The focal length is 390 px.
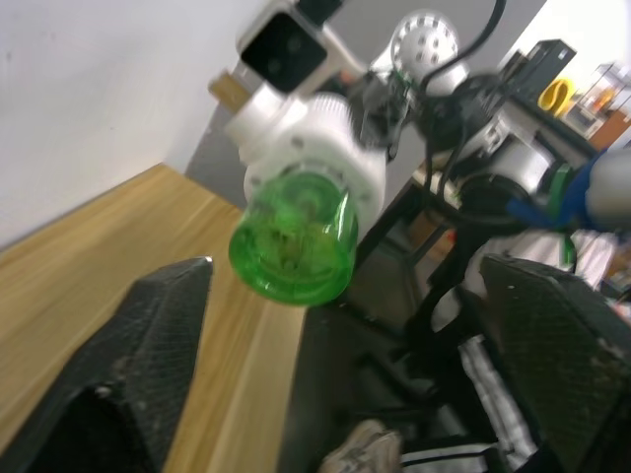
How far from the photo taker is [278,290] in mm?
169

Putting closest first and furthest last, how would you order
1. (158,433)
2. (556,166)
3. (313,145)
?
(158,433), (313,145), (556,166)

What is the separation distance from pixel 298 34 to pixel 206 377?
0.957 feet

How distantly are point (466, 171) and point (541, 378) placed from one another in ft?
0.939

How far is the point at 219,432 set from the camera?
12.51 inches

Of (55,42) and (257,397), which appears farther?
(257,397)

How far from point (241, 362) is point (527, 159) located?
32.3 centimetres

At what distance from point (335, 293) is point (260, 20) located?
14.6 cm

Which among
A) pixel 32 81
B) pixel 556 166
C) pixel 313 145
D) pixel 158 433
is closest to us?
pixel 158 433

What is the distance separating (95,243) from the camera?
0.397m

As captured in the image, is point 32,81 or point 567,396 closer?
point 567,396

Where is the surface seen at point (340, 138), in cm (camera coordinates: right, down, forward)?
(1.2, -4.5, 18.0)

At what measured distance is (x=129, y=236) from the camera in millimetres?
437

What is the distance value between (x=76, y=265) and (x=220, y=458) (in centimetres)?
21.9

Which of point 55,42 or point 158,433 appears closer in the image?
point 158,433

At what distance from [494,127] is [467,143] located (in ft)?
0.080

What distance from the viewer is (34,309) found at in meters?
0.307

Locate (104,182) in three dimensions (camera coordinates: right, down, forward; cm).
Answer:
(-23.3, -5.8, 42.5)

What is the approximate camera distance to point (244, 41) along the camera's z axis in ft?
0.669

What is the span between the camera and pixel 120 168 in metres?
0.443

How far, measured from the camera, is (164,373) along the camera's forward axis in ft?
0.223

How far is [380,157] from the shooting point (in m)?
0.197

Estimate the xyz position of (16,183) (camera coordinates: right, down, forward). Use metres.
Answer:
(-0.219, -0.038, 0.282)
